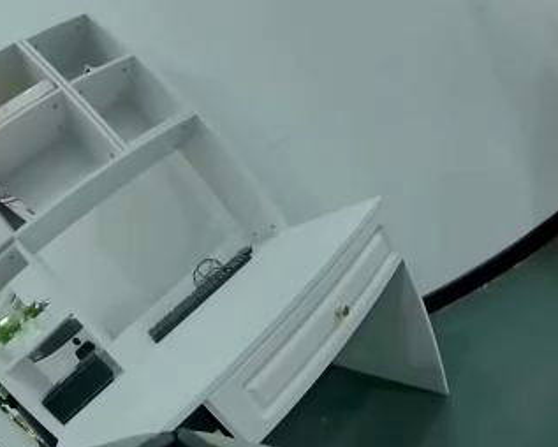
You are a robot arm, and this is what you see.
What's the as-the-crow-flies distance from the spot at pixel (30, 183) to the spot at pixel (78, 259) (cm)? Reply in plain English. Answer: The spot at pixel (30, 183) and the spot at pixel (78, 259) are 32.8 cm apart.
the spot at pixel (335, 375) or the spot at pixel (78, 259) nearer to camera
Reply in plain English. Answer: Looking at the spot at pixel (335, 375) and the spot at pixel (78, 259), what sits nearer the lens is the spot at pixel (78, 259).
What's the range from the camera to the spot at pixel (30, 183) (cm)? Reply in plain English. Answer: The estimated depth of the spot at pixel (30, 183) from the camera is 67.6 cm.
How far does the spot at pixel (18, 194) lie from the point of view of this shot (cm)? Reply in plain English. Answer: The spot at pixel (18, 194) sits 64.1 cm from the camera.
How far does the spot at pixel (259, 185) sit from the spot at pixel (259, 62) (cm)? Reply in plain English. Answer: The spot at pixel (259, 185) lies at a distance from the spot at pixel (259, 62) of about 45.0 cm.
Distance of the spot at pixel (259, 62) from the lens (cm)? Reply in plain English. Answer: Seen from the camera, the spot at pixel (259, 62) lies at a depth of 95.4 cm.
